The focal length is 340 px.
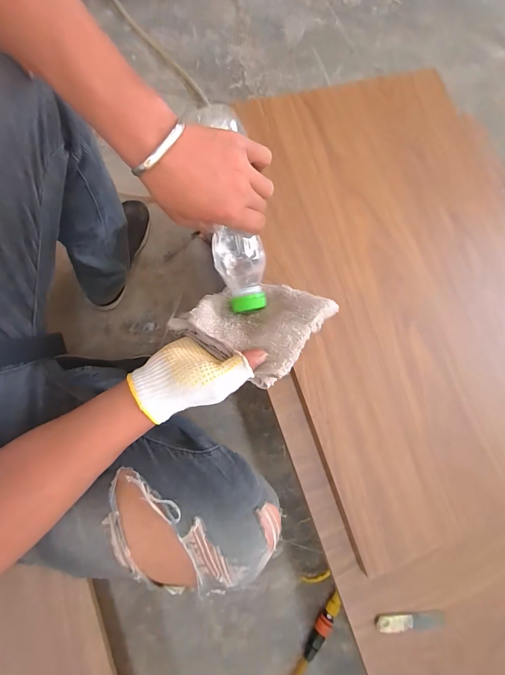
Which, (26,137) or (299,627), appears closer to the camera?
(26,137)

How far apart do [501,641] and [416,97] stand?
2.830 feet

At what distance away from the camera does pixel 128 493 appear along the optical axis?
0.349 meters

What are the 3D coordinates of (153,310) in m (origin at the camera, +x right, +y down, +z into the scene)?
(-0.215, -0.059, 0.729)

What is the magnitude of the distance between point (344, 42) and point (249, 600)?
139.4 centimetres

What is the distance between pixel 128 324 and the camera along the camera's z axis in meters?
0.715

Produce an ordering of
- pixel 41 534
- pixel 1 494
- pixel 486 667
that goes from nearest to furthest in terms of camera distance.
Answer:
pixel 1 494, pixel 41 534, pixel 486 667

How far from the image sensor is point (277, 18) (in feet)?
3.068

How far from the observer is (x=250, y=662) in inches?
23.88

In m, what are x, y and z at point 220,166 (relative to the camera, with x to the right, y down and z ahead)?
(-0.029, -0.154, 0.303)

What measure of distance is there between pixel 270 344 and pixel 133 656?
652 millimetres

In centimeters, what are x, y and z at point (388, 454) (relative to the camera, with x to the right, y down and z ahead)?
(19.3, 16.6, 47.5)

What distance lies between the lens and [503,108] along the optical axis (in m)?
0.984

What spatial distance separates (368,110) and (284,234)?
0.973 feet

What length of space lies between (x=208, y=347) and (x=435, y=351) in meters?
0.357

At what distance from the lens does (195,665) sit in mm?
600

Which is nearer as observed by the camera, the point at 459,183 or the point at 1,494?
the point at 1,494

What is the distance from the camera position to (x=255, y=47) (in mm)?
872

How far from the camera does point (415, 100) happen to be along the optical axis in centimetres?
61.9

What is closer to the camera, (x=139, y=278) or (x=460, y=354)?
(x=460, y=354)

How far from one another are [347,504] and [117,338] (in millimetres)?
531

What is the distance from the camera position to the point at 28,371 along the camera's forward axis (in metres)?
0.399

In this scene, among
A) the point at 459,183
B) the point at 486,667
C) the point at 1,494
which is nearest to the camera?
the point at 1,494
